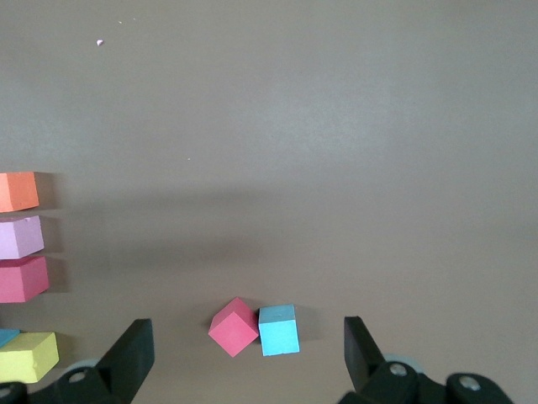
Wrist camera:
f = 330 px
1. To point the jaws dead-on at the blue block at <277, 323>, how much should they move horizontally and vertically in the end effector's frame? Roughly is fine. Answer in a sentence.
Move 25 millimeters right and 180 millimeters down.
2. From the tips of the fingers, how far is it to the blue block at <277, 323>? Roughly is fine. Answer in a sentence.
That's about 396 millimeters.
